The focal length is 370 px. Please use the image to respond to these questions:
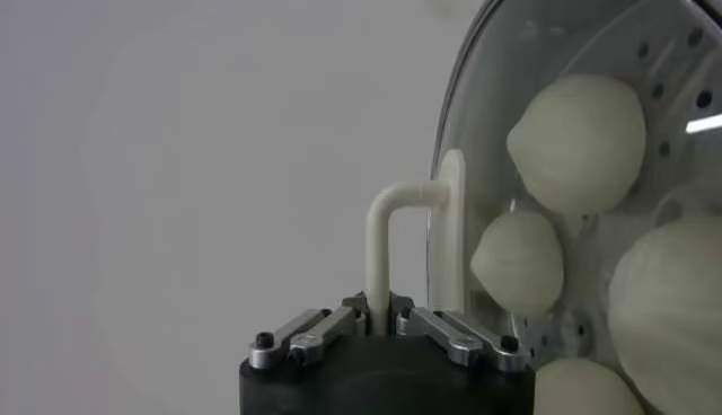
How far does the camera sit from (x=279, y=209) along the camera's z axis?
551mm

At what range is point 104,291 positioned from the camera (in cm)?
54.2

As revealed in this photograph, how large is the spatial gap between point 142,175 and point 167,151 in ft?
0.166

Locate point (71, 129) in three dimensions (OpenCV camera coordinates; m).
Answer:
(-0.420, -0.115, 0.529)

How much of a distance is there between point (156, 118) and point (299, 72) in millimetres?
216

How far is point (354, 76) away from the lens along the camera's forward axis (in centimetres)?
52.2

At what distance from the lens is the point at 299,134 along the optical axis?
53.3 centimetres

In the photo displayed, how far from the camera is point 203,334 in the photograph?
549mm

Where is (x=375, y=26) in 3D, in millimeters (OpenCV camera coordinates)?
(17, -257, 521)

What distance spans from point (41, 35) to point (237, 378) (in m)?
0.566

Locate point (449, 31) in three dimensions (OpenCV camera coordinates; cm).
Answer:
(12.4, -25.5, 52.9)

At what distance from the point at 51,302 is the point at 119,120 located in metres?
0.285

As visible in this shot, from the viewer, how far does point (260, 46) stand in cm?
51.3

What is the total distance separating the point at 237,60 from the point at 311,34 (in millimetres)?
110

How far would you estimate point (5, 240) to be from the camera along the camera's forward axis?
0.530 m

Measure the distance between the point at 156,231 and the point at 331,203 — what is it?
26.1cm

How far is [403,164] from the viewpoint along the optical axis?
1.778 feet

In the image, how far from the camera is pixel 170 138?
0.532 m
